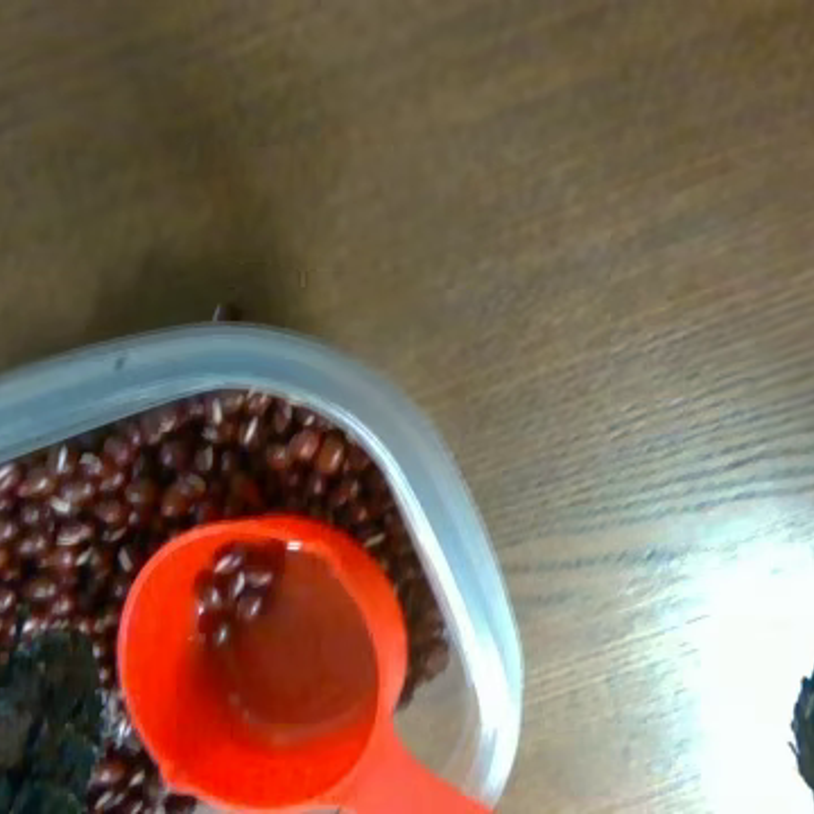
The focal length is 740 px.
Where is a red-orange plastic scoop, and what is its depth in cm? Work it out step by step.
Position in the image: (263, 724)
Endpoints: (150, 750), (406, 641)
Span in pixels = sqrt((406 - 150)^2 + (750 - 641)^2) = 278 px
Real span ≈ 5.5 cm
Depth = focal length * real span / span in pixels = 740 * 5.5 / 278 = 14.6 cm
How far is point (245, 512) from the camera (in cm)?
16.3
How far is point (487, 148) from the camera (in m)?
0.188
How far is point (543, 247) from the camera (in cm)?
19.4
